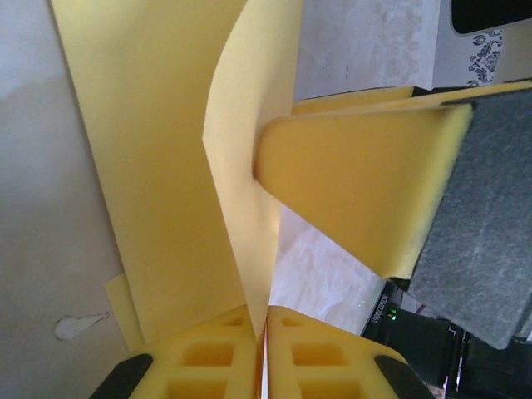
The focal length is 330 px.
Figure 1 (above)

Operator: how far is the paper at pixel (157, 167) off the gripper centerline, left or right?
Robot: 1.0 inches left
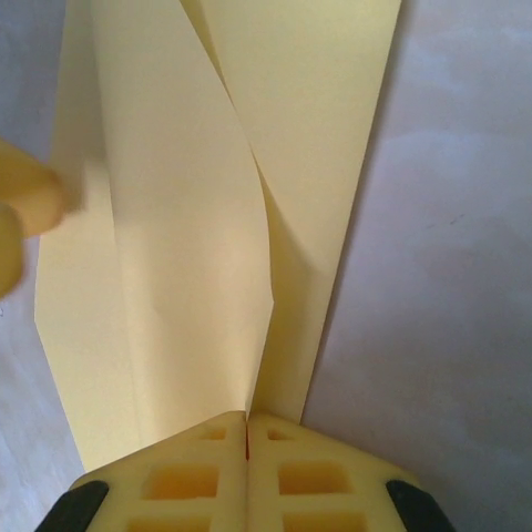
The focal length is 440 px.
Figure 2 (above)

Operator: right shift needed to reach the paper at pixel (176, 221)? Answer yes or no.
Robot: No
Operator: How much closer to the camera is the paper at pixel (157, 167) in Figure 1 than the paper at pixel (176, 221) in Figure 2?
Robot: 0.8 inches
